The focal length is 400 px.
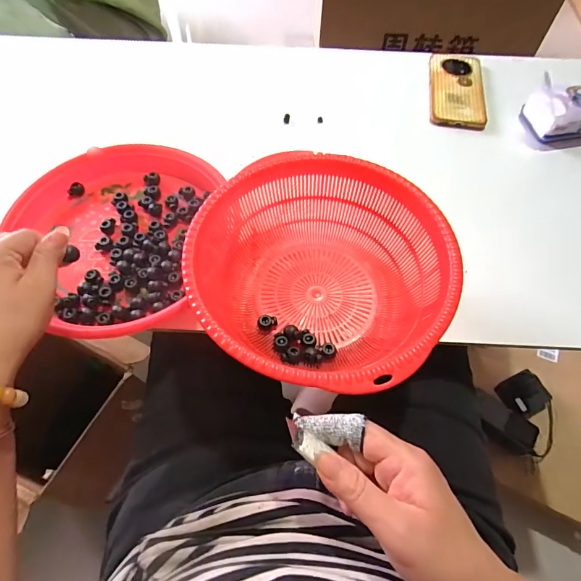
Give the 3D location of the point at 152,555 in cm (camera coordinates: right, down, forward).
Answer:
(-9.7, 18.6, 28.1)

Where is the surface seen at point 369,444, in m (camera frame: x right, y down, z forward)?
(0.050, 0.097, 0.252)

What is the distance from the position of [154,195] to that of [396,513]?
417 mm

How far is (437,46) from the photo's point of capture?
1.081 meters

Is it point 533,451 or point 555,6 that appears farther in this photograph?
point 555,6

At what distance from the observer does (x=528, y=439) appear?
0.733 metres

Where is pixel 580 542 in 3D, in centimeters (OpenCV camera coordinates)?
(52.3, 45.6, 72.3)

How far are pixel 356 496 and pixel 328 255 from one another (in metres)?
0.268

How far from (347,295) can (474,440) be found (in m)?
0.206

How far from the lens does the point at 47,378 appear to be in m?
0.709

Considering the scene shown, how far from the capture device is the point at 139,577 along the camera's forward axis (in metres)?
0.285

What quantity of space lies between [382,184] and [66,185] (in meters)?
0.370

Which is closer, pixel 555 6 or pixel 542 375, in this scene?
pixel 542 375

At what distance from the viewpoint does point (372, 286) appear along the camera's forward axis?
42.5 cm

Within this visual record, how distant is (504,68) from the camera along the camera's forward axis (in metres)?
0.626

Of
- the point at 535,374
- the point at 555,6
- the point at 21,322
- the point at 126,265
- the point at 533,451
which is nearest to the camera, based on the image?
the point at 21,322

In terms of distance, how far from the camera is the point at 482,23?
1.025m

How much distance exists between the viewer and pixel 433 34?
1060mm

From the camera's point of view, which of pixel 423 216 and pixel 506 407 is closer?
pixel 423 216

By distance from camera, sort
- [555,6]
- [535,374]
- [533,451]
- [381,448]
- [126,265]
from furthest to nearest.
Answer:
[555,6] > [535,374] > [533,451] > [126,265] > [381,448]

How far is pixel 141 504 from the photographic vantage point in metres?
0.359

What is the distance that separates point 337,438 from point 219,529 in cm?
11.2

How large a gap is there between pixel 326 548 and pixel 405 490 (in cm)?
7.1
